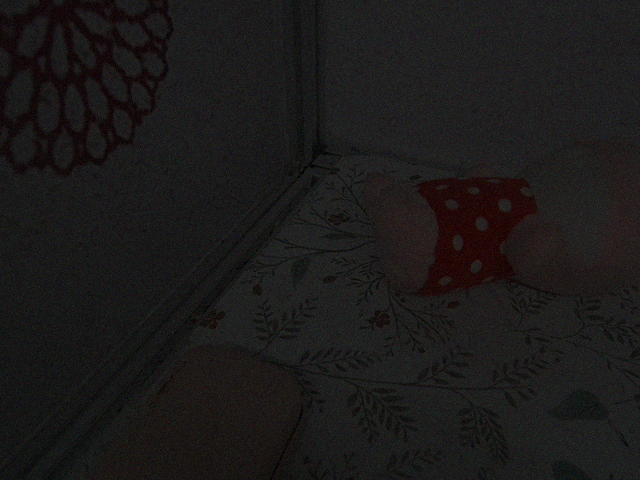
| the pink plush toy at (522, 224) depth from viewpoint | 0.257 metres |
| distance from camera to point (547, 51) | 0.387 metres |
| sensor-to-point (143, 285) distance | 0.348 metres |
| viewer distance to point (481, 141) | 0.449 metres |
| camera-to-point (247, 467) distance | 0.184 metres |
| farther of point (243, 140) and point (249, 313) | Point (243, 140) |
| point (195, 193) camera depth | 0.386 metres |
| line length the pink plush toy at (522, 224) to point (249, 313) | 0.174 metres |
